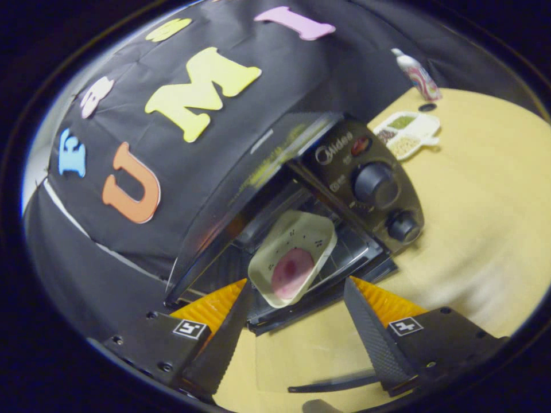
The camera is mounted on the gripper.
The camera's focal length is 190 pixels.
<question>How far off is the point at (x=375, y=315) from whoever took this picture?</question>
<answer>7.5 centimetres</answer>
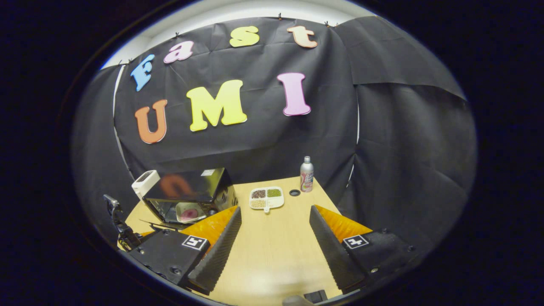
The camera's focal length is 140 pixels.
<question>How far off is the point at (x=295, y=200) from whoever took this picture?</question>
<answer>57.0 centimetres</answer>
